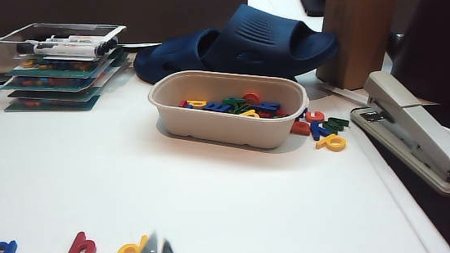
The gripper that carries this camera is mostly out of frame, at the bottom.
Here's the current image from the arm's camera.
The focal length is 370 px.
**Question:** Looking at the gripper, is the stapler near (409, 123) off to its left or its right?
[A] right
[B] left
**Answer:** [A] right

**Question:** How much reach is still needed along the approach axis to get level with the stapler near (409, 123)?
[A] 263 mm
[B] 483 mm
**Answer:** [A] 263 mm

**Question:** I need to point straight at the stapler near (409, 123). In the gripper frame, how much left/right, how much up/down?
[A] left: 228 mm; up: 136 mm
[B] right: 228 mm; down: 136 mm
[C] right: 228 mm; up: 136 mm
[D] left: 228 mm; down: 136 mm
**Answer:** [B] right: 228 mm; down: 136 mm

